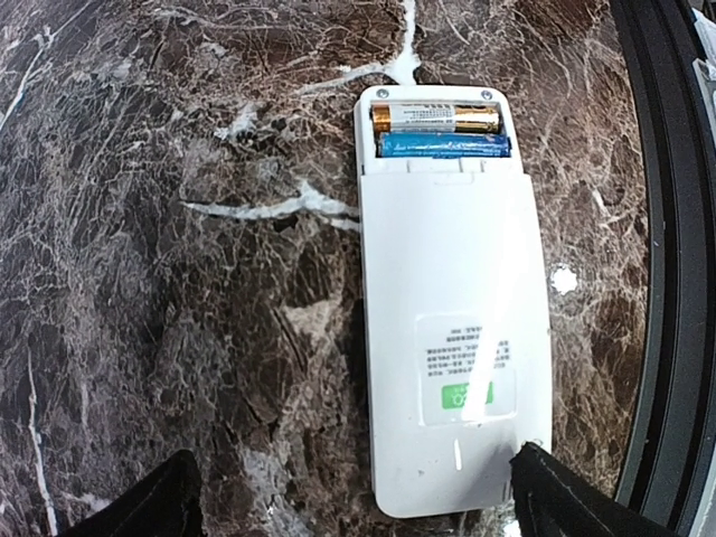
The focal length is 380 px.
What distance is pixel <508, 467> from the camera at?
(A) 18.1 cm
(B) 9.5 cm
B
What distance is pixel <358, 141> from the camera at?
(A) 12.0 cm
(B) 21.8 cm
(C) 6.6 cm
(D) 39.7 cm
A
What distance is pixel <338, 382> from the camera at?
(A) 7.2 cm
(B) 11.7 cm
B
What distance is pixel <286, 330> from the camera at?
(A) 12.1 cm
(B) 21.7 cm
A
